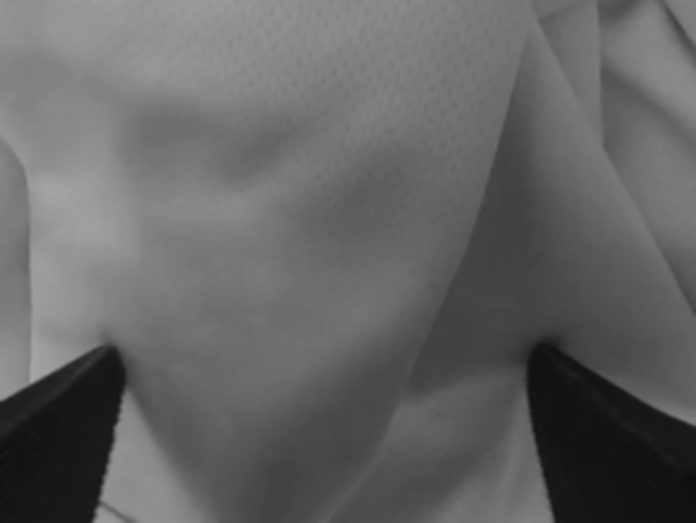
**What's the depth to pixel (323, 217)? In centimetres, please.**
12.4 cm from the camera.

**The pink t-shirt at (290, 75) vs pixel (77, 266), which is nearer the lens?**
The closer one is the pink t-shirt at (290, 75).

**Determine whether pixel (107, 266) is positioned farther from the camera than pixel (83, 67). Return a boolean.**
true

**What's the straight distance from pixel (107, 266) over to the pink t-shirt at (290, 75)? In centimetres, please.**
Just about 5.3 cm.

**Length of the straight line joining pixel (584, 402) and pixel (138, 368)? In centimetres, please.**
They're about 8.4 cm apart.

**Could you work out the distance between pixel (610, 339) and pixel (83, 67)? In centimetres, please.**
Straight line: 10.1 cm.

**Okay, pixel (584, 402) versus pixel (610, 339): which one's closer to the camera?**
Pixel (584, 402) is nearer.

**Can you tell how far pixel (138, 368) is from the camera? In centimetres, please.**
I'd estimate 15.1 cm.

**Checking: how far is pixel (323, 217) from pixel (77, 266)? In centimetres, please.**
My estimate is 5.0 cm.

